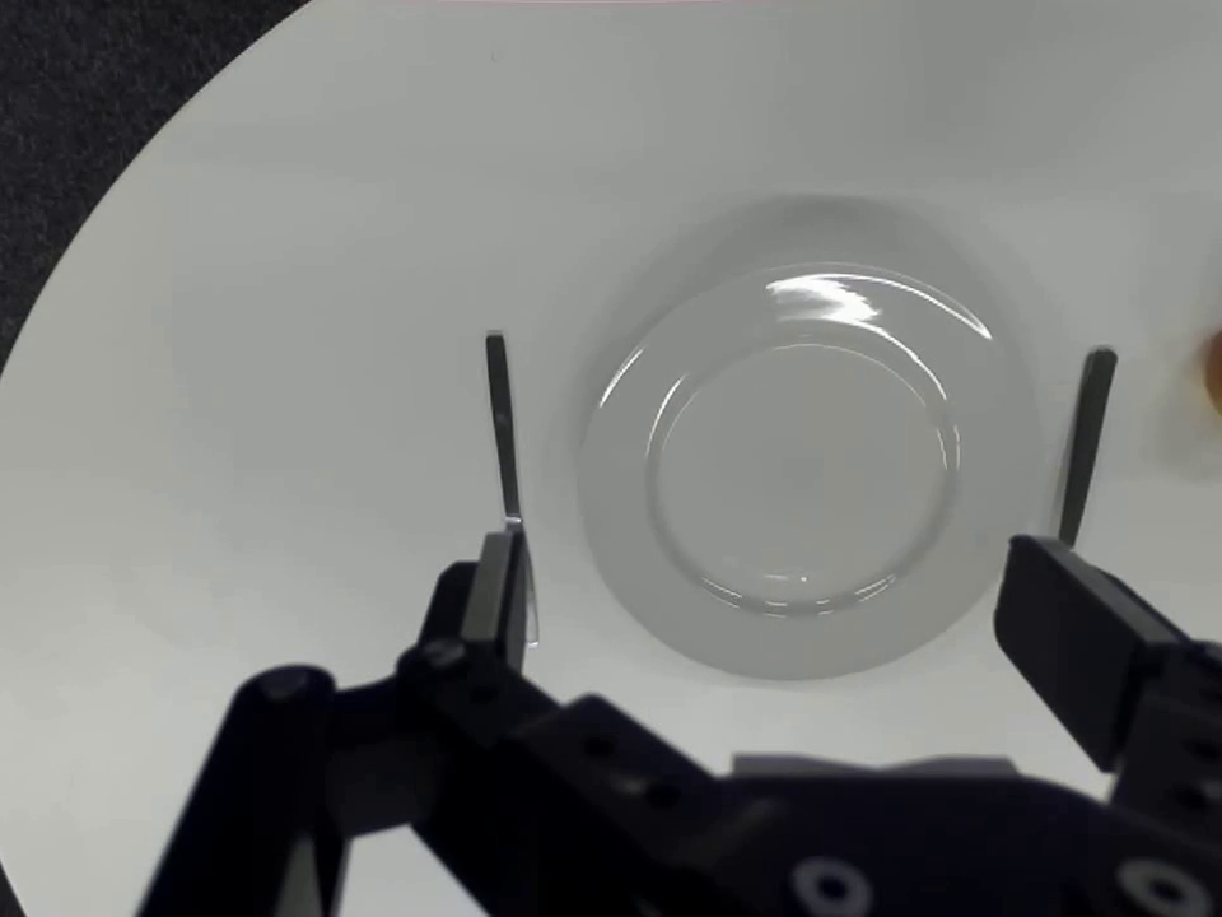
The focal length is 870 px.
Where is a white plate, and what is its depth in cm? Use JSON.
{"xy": [800, 526], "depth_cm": 51.1}
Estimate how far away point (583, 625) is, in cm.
55.1
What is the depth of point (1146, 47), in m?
0.426
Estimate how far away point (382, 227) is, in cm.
47.4
